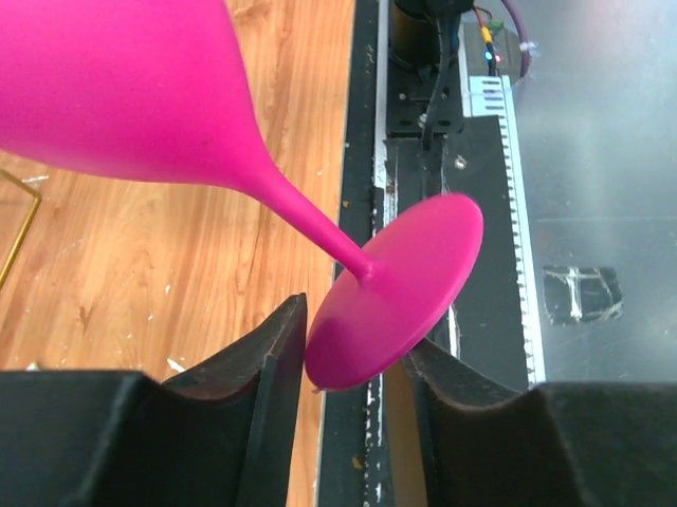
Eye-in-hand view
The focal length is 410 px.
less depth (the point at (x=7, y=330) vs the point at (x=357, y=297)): the point at (x=357, y=297)
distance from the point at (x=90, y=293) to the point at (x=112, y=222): 6.6 cm
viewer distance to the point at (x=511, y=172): 35.9 cm
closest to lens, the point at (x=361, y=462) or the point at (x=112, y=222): the point at (x=361, y=462)
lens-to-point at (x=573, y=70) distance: 39.6 cm
